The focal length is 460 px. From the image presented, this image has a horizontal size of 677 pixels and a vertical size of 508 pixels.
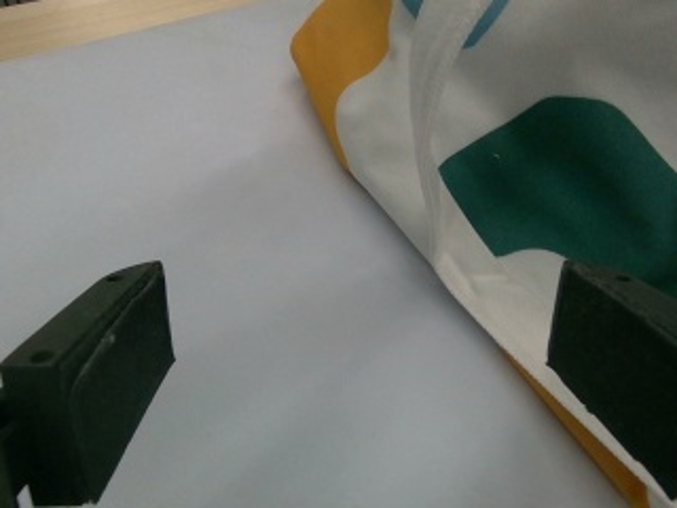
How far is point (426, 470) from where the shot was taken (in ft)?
0.548

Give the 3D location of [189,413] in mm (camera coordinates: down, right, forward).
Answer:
(59, -55, 166)

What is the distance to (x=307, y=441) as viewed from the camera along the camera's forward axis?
0.547 feet

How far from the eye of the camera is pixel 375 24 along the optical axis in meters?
0.223

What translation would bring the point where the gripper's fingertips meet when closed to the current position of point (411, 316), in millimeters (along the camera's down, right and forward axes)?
(19, 28, 86)

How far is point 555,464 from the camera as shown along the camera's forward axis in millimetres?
175

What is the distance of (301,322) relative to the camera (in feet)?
0.627

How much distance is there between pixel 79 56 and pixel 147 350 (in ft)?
0.866

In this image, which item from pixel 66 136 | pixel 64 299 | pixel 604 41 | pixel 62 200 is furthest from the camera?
pixel 66 136

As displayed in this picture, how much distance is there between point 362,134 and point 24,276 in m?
0.162

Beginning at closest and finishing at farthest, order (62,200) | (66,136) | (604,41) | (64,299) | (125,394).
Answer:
1. (125,394)
2. (604,41)
3. (64,299)
4. (62,200)
5. (66,136)

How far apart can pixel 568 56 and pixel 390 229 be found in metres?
0.100

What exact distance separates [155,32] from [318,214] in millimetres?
185

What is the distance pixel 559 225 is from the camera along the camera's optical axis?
7.56 inches

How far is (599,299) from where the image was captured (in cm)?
8.6

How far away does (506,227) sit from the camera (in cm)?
20.1

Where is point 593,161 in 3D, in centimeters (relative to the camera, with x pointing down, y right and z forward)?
(-3.4, 9.4, 17.5)

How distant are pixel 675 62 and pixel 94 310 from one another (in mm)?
179

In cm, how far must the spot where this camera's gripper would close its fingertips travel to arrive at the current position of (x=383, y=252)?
10.4

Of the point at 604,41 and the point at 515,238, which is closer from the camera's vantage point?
the point at 604,41

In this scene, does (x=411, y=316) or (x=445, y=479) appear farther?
(x=411, y=316)

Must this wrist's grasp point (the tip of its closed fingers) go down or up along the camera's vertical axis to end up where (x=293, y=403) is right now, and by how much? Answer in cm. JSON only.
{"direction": "down", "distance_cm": 4.9}

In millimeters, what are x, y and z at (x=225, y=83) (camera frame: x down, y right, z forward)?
(-102, -68, 272)

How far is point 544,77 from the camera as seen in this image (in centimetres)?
17.3

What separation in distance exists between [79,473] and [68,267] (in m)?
0.152

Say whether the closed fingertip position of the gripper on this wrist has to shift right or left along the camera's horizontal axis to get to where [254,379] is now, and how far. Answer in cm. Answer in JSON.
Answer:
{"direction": "left", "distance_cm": 3.6}

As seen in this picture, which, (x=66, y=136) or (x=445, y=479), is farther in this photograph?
(x=66, y=136)
